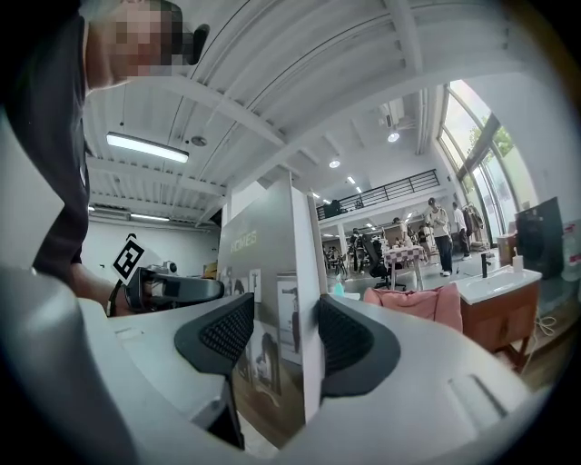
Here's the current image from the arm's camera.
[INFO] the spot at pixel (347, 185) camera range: 23.0 feet
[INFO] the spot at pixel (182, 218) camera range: 13.5 feet
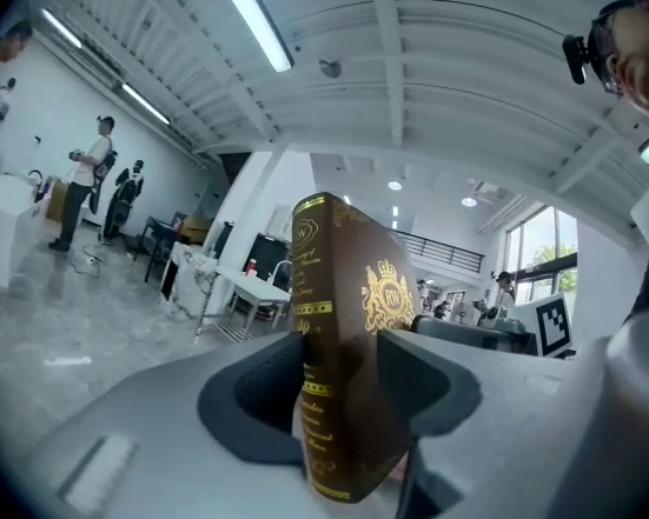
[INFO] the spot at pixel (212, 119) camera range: 7.9 feet
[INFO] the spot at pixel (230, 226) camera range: 8.1 feet
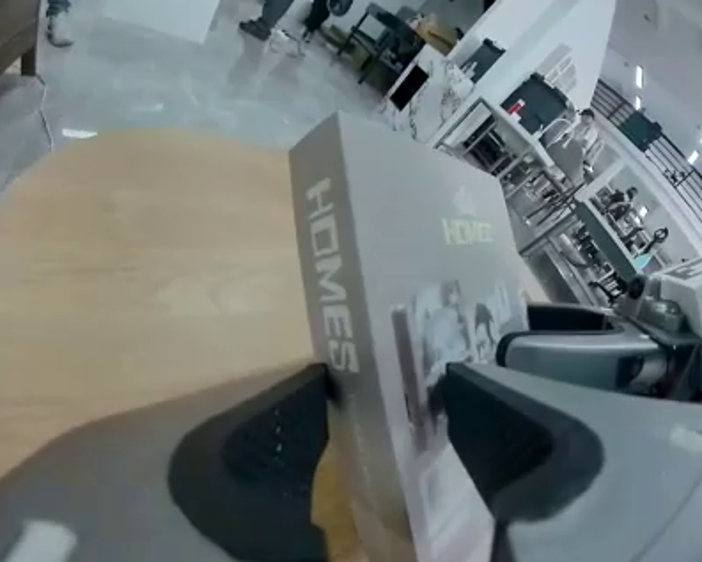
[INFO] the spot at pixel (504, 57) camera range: 5.2 feet
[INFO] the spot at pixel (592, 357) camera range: 0.3 feet
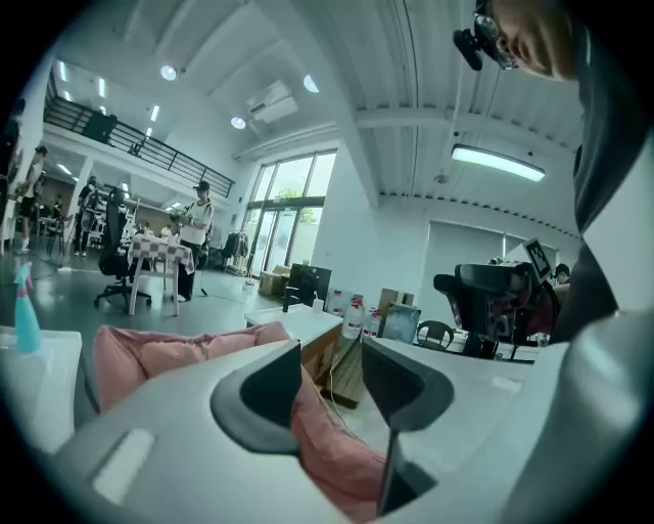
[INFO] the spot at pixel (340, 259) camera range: 11.0 feet
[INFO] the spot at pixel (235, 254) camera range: 14.4 feet
